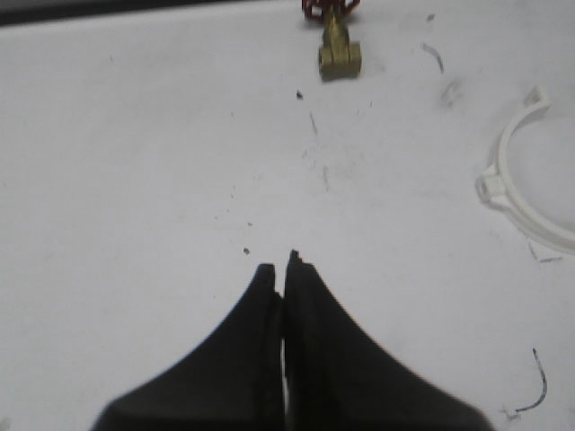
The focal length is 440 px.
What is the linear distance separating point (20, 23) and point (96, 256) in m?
0.259

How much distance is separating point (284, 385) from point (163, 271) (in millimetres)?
232

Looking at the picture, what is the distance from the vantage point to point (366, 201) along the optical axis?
0.340 metres

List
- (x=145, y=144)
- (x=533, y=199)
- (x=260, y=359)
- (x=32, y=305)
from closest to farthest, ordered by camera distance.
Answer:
(x=260, y=359)
(x=32, y=305)
(x=533, y=199)
(x=145, y=144)

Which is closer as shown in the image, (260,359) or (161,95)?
(260,359)

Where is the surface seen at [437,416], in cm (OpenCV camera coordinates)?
(1.9, 2.8, 5.7)

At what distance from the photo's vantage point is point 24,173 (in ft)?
1.168

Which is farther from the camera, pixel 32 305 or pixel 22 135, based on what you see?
pixel 22 135

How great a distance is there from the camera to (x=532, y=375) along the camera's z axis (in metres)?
0.284

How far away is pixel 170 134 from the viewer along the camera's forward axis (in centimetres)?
37.1

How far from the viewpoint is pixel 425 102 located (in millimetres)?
380

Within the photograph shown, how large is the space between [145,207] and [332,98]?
0.597 feet

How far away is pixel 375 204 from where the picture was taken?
339 millimetres

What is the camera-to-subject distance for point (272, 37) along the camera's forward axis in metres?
0.415

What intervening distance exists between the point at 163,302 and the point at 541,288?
26.2 cm

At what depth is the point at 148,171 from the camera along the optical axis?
0.356 meters

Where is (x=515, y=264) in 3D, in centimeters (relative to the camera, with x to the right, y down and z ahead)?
(16.1, 4.9, 31.5)

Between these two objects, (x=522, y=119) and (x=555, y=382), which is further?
(x=522, y=119)

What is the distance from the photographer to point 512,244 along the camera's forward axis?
32.2cm

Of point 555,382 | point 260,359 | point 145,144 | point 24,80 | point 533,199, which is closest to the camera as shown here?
point 260,359

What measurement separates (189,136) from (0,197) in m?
0.152

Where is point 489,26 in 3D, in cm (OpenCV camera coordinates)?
(18.7, -15.8, 41.5)

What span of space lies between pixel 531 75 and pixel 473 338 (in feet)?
0.784
